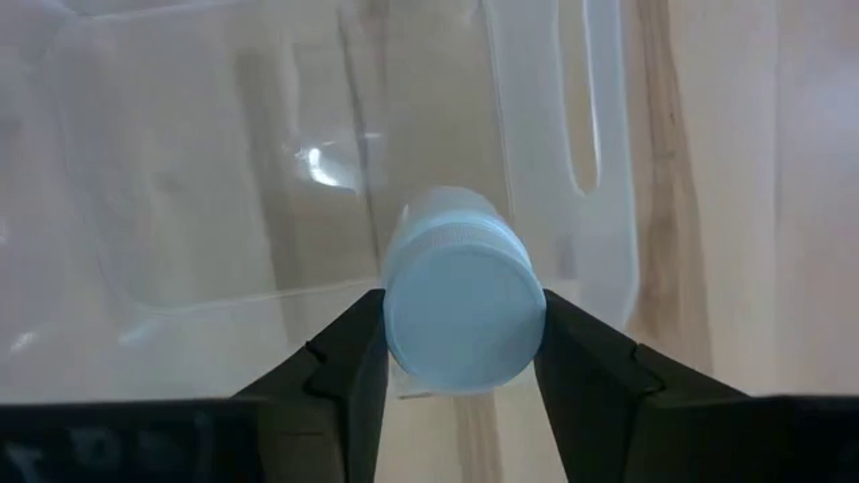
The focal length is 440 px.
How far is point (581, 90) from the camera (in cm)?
17.2
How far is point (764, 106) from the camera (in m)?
0.179
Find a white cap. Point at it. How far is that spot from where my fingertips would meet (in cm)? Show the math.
Where the fingertips would meet: pixel (470, 316), depth ≈ 10.9 cm
White cap: pixel (463, 297), depth ≈ 9.2 cm
Ahead = object depth - fingertip depth = 9.2 - 10.9 = -1.7 cm
Right of the fingertips ≈ -0.3 cm
Down from the fingertips ≈ -0.7 cm
Straight-line distance = √(ahead² + right² + down²) = √((-1.7)² + (-0.3)² + (-0.7)²) = 1.9 cm
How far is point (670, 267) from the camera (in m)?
0.192
